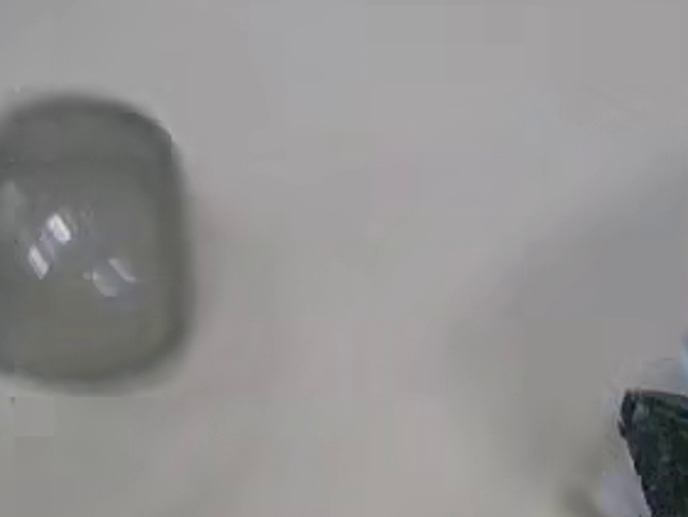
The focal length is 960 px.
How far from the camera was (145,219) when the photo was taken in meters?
0.192

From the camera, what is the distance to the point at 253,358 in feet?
0.613

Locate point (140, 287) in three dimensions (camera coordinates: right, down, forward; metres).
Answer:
(-0.040, 0.006, 0.185)

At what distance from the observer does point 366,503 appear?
16.6 centimetres

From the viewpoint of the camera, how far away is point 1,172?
0.193 meters

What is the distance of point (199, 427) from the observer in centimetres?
17.4

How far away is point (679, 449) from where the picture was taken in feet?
0.322

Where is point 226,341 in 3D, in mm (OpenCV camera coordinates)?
(-23, 17, 189)

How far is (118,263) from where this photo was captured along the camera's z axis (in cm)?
18.5

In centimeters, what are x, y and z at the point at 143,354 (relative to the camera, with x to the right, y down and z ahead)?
(-3.9, 1.9, 18.3)

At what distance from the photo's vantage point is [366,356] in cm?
19.2

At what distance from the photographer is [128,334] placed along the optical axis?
0.599 feet
